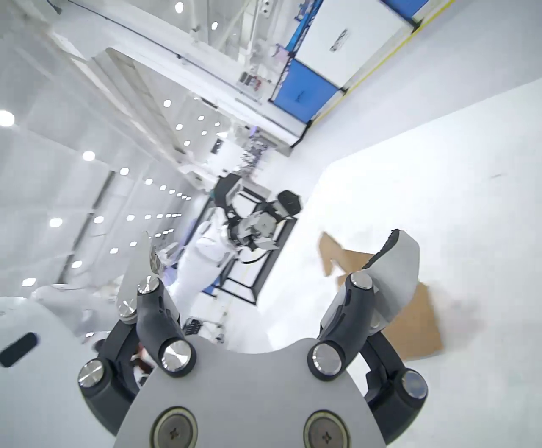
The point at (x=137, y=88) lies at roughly 411 cm from the camera.
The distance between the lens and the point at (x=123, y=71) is 364 cm.
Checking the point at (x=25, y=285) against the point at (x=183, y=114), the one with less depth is the point at (x=25, y=285).
